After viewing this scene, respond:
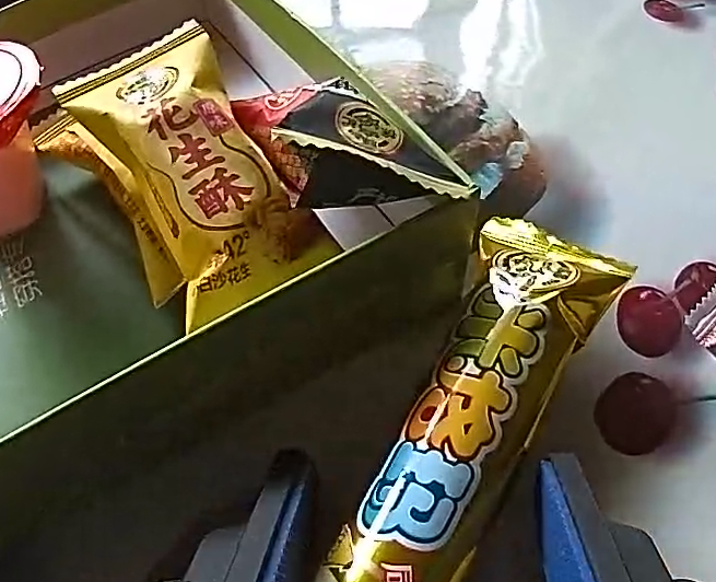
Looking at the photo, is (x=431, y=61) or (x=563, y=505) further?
(x=431, y=61)

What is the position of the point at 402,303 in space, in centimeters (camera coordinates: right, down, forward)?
(0.9, 0.3, 14.0)

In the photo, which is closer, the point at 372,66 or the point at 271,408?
the point at 271,408

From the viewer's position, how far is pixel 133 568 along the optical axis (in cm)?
11.9

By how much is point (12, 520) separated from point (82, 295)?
0.062m

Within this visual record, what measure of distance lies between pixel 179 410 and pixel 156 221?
0.141 ft

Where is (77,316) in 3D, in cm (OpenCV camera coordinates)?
(-6.8, 0.6, 15.2)

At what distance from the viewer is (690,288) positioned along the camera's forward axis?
15.7 cm

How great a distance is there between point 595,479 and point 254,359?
7.3cm

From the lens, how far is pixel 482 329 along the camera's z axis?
0.123 metres

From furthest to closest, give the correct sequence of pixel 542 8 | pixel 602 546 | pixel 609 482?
pixel 542 8 → pixel 609 482 → pixel 602 546

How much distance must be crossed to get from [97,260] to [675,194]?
158 mm

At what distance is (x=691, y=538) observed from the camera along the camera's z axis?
0.120 meters

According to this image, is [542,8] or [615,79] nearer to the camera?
[615,79]

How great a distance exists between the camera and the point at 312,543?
0.393 ft

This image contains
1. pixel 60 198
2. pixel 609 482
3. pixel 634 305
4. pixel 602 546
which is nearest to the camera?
pixel 602 546

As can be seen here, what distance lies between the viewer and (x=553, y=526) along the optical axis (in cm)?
10.0

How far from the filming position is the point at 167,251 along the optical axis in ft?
0.464

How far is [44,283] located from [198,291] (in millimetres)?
61

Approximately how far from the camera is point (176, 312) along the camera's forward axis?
15.2 centimetres

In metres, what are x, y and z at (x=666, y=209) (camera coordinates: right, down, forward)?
(0.085, -0.023, 0.172)

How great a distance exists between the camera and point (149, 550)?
4.77 inches

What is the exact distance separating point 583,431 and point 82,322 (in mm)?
117
